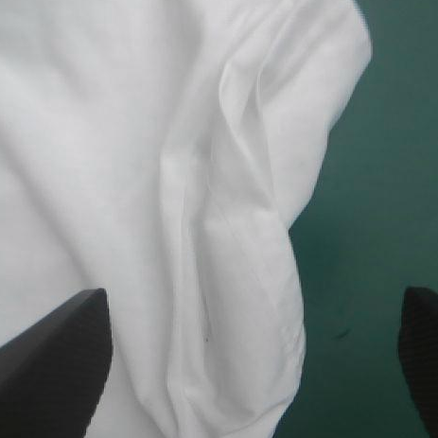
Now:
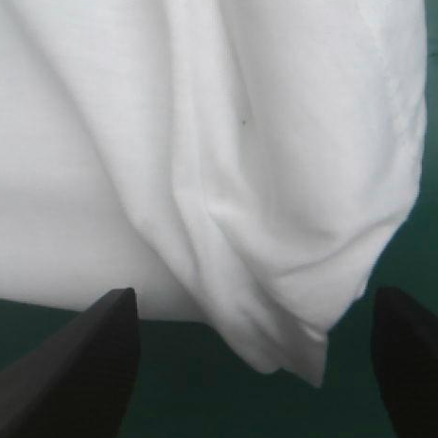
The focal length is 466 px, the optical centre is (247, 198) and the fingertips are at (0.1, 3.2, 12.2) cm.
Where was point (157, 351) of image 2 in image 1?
out of view
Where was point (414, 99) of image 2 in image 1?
[296, 333]
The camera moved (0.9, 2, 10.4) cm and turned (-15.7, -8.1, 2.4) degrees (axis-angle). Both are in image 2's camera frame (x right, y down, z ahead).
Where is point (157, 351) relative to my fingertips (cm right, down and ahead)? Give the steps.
Match in image 1: out of view, so can't triangulate
Depth ≈ 17.1 cm
Right of the camera = (x − centre x) × depth ÷ focal length = (157 − 247) × 17.1 ÷ 466 = -3.3 cm
Down from the camera = (y − centre y) × depth ÷ focal length = (351 − 198) × 17.1 ÷ 466 = 5.6 cm
Offset = (right, down, depth) − fingertips = (-3.3, 5.6, 17.1) − (0.1, 3.2, 12.2) = (-3.4, 2.4, 4.9) cm
Would closing now pinch that exact spot? no
